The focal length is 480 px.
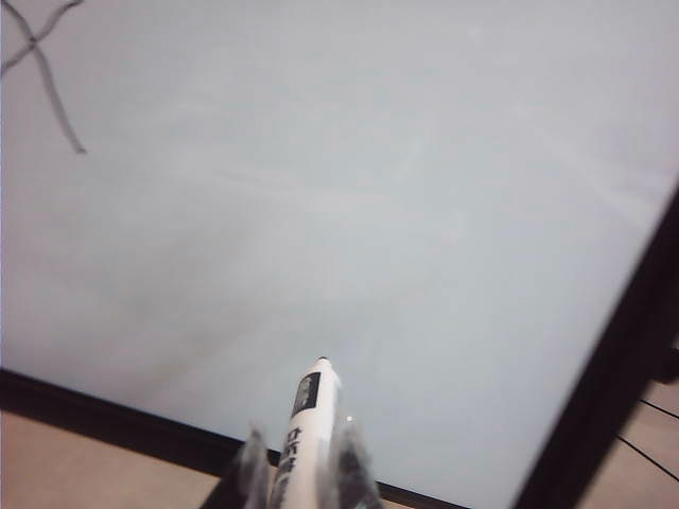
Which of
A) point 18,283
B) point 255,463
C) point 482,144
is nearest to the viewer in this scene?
point 255,463

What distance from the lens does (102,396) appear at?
0.405 metres

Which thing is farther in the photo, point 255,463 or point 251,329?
point 251,329

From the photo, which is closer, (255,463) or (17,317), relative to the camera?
(255,463)

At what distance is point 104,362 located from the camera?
392 millimetres

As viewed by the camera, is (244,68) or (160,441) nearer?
(244,68)

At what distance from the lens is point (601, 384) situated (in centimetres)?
30.7

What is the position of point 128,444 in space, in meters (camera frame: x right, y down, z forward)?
(-0.176, 0.156, 0.393)

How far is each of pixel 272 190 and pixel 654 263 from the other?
0.227 metres

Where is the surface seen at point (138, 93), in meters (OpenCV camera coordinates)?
(-0.130, -0.100, 0.303)

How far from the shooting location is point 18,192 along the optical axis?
0.349 metres

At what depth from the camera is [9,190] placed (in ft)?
1.150

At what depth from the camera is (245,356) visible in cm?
36.1

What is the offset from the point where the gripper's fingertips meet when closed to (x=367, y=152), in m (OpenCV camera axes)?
(0.022, -0.097, 0.189)

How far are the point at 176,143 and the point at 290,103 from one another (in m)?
0.082

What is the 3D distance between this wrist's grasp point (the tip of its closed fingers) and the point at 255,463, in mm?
12

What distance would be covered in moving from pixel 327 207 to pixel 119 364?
0.225 metres

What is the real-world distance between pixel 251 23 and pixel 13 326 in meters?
0.316

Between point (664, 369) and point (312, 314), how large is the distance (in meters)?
0.220

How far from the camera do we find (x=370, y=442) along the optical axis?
368 mm

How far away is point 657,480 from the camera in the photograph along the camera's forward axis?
1.355m

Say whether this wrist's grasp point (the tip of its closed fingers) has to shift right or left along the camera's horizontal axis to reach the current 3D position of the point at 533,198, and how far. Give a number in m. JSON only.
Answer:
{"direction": "right", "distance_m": 0.116}

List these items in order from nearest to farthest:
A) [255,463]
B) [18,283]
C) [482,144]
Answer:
[255,463], [482,144], [18,283]

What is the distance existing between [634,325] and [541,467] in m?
0.130

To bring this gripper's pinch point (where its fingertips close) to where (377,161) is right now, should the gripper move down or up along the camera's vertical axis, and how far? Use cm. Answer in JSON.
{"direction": "up", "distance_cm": 9.1}

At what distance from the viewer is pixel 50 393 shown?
406 mm

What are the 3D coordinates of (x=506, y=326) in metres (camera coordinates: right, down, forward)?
(0.103, 0.047, 0.310)
